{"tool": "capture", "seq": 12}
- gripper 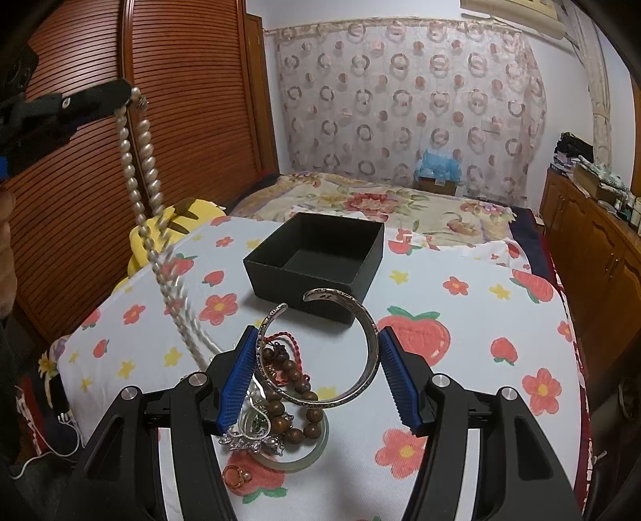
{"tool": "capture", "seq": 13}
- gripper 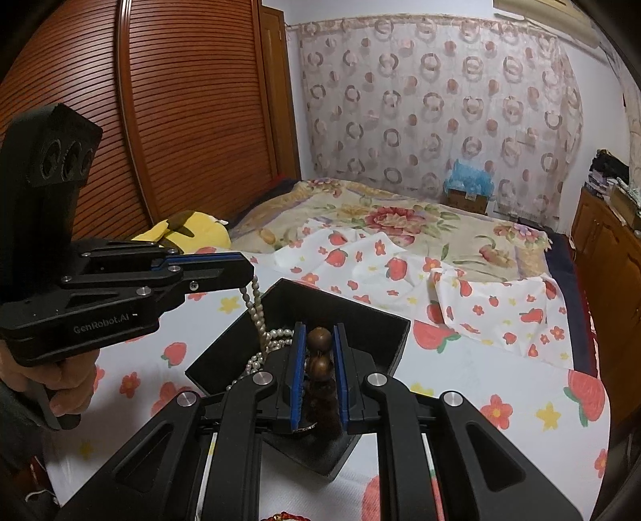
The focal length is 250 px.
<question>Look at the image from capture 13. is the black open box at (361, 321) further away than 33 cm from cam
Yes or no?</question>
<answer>No.</answer>
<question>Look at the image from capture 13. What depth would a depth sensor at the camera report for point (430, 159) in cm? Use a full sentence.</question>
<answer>Point (430, 159) sits 162.8 cm from the camera.</answer>
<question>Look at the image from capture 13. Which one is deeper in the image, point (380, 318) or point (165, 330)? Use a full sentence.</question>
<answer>Comparing point (380, 318) and point (165, 330), the more distant object is point (165, 330).</answer>
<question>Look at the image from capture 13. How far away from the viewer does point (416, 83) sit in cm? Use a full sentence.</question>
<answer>From the lens, point (416, 83) is about 131.5 cm away.</answer>
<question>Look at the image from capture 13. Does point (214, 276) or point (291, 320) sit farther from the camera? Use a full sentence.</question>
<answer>Between point (214, 276) and point (291, 320), the more distant from the lens is point (291, 320).</answer>
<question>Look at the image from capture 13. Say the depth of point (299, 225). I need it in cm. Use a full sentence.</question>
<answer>Point (299, 225) appears at a camera distance of 100.2 cm.</answer>
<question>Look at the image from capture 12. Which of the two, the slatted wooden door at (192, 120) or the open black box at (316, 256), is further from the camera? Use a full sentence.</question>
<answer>Of the slatted wooden door at (192, 120) and the open black box at (316, 256), the one farther from the camera is the slatted wooden door.</answer>
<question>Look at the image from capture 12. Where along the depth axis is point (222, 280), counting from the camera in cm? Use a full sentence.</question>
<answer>The scene depth at point (222, 280) is 33.5 cm.</answer>
